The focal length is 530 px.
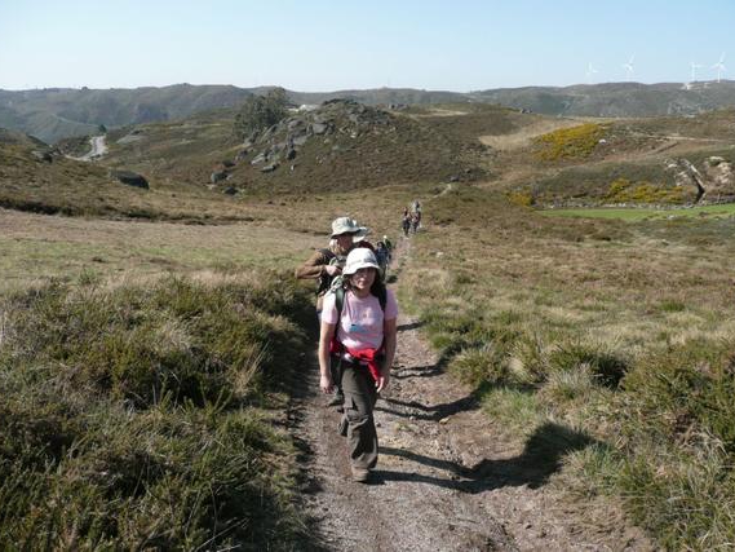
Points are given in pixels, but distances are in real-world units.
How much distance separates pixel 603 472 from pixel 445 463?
167cm

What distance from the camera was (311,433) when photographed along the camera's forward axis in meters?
6.10

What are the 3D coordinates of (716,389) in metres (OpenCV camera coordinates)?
(3.15, 1.03, 4.71)

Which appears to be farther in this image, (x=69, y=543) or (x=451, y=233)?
(x=451, y=233)

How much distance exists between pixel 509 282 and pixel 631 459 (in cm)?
1479

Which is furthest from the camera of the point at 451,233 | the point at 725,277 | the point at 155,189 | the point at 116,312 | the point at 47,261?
the point at 155,189

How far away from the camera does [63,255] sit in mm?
18289

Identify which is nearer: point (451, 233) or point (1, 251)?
point (1, 251)

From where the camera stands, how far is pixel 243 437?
16.3 ft

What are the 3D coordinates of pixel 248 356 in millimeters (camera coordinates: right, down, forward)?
(-1576, 1063, 7042)

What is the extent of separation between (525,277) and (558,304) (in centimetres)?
670

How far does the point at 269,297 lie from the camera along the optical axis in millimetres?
10930

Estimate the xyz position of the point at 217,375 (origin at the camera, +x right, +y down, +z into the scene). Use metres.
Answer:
(-1.78, 1.18, 6.31)

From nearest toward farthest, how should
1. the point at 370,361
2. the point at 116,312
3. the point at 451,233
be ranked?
the point at 370,361
the point at 116,312
the point at 451,233

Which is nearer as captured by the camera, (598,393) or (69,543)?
(69,543)

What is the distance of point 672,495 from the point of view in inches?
153

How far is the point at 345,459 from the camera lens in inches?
216

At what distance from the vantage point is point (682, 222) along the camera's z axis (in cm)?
4151

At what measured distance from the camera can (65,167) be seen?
5521 centimetres

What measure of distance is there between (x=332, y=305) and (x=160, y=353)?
2308mm

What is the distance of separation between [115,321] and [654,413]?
20.6ft

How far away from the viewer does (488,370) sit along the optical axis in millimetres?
7699

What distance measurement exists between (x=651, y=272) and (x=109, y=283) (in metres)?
20.1
